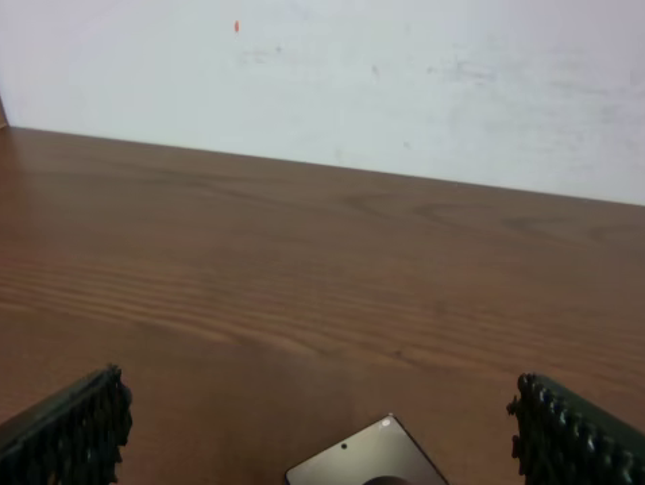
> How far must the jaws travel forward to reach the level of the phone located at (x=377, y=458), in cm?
It's 10 cm.
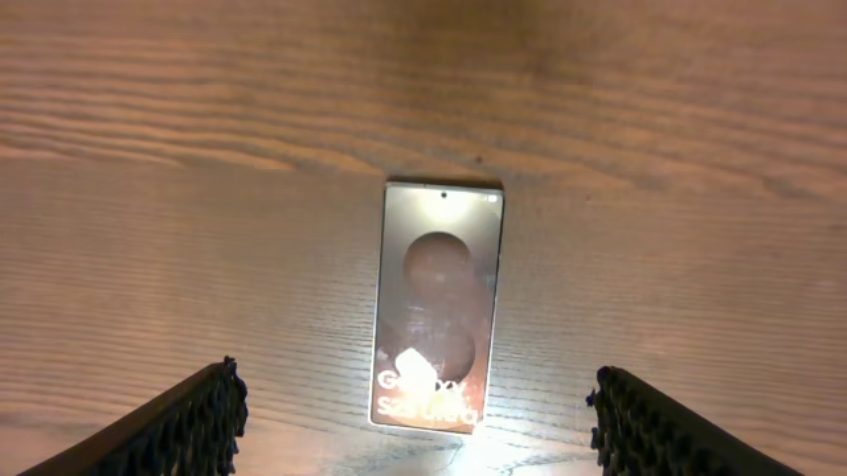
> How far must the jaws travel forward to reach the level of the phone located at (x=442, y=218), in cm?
It's 18 cm.
